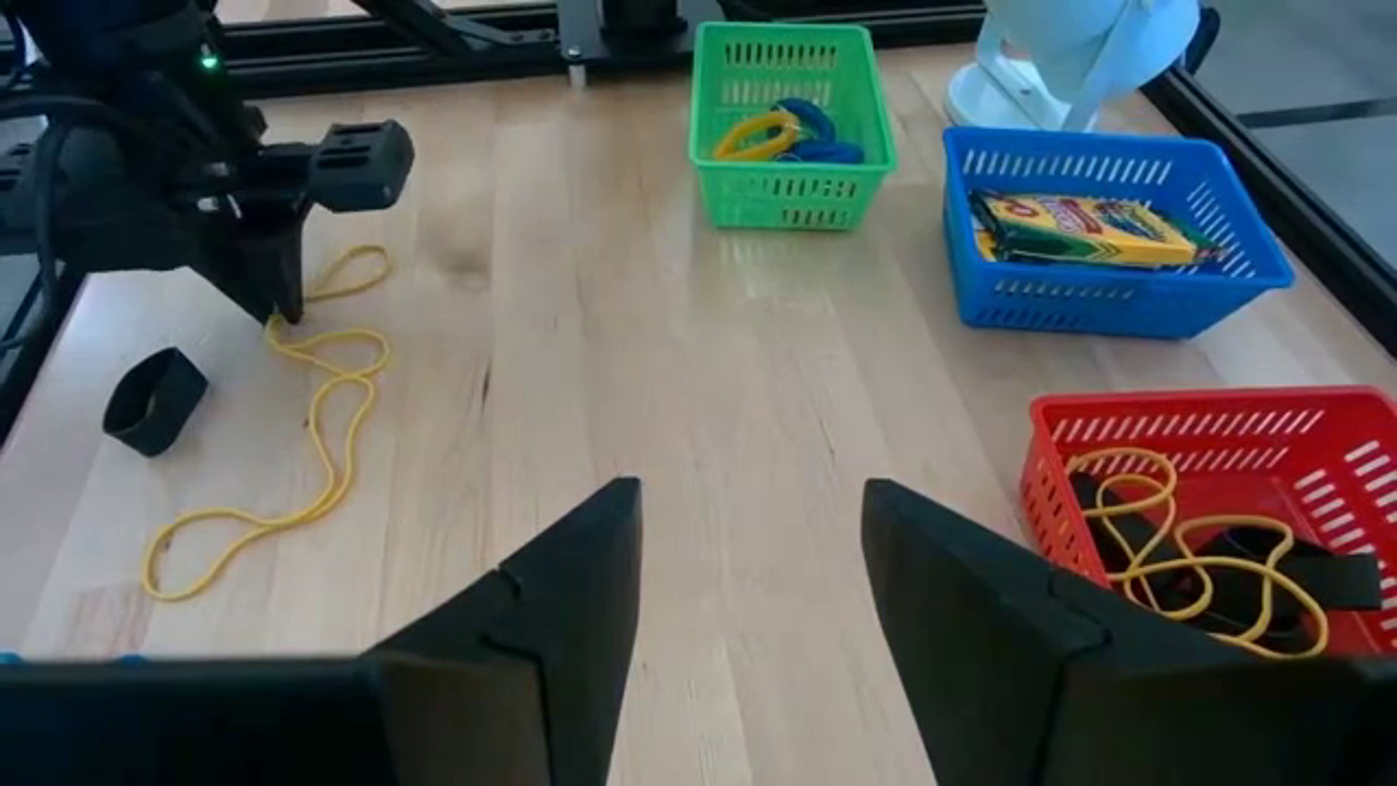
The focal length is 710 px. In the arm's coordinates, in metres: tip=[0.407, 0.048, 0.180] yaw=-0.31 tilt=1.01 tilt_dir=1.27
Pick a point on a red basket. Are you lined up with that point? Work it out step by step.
Red basket: pixel (1282, 450)
Where the gripper would land, going straight down: (731, 754)
Offset right in the picture ≈ 0.254 m
Offset up in the picture ≈ 0.121 m
Picture right, in the arm's axes = (cos(yaw), sin(yaw)) = (cos(-0.31), sin(-0.31)) = (0.952, -0.305)
Picture up, in the arm's axes = (-sin(yaw), cos(yaw)) = (0.305, 0.952)
Move = offset right * picture right + offset up * picture up = 0.254 * (0.952, -0.305) + 0.121 * (0.305, 0.952) = (0.279, 0.038) m
Goal = tip + move = (0.407, 0.048) + (0.279, 0.038) = (0.686, 0.086) m
Length of the move = sqrt(0.279^2 + 0.038^2) = 0.282 m
Lined up (within 0.02 m)? 0.282 >= 0.02, so no
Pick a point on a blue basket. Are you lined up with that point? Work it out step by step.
Blue basket: pixel (1166, 173)
Where the gripper would land, going straight down: (731, 754)
Offset right in the picture ≈ 0.259 m
Offset up in the picture ≈ 0.295 m
Picture right, in the arm's axes = (cos(yaw), sin(yaw)) = (cos(-0.31), sin(-0.31)) = (0.952, -0.305)
Picture up, in the arm's axes = (-sin(yaw), cos(yaw)) = (0.305, 0.952)
Move = offset right * picture right + offset up * picture up = 0.259 * (0.952, -0.305) + 0.295 * (0.305, 0.952) = (0.337, 0.202) m
Goal = tip + move = (0.407, 0.048) + (0.337, 0.202) = (0.744, 0.250) m
Length of the move = sqrt(0.337^2 + 0.202^2) = 0.393 m
Lined up (within 0.02 m)? 0.393 >= 0.02, so no
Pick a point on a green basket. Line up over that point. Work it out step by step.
Green basket: pixel (765, 64)
Where the gripper would land, going straight down: (731, 754)
Offset right in the picture ≈ 0.034 m
Offset up in the picture ≈ 0.421 m
Picture right, in the arm's axes = (cos(yaw), sin(yaw)) = (cos(-0.31), sin(-0.31)) = (0.952, -0.305)
Picture up, in the arm's axes = (-sin(yaw), cos(yaw)) = (0.305, 0.952)
Move = offset right * picture right + offset up * picture up = 0.034 * (0.952, -0.305) + 0.421 * (0.305, 0.952) = (0.161, 0.390) m
Goal = tip + move = (0.407, 0.048) + (0.161, 0.390) = (0.568, 0.438) m
Length of the move = sqrt(0.161^2 + 0.390^2) = 0.422 m
Lined up before the move (within 0.02 m)? 0.422 >= 0.02, so no
